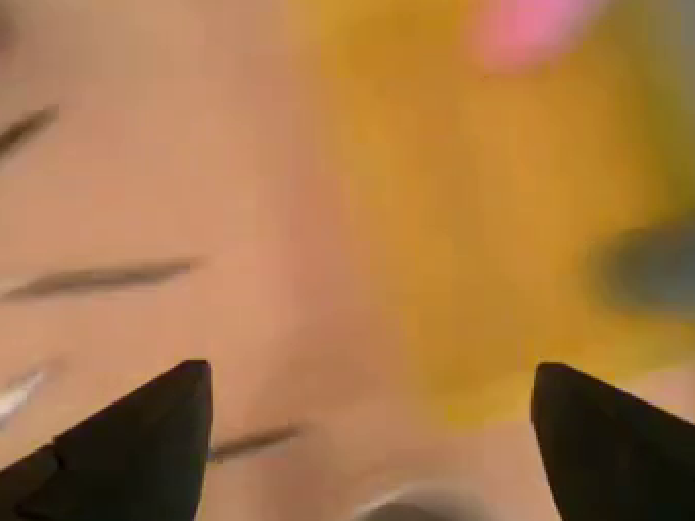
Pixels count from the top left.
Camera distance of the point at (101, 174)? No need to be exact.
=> Looks like 0.41 m.
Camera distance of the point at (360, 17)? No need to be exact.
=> Looks like 0.41 m.
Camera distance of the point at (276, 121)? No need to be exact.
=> Looks like 0.41 m.
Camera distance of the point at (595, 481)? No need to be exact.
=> Looks like 0.09 m.
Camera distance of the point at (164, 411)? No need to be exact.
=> Looks like 0.08 m.
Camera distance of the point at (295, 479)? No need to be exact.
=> Looks like 0.39 m.
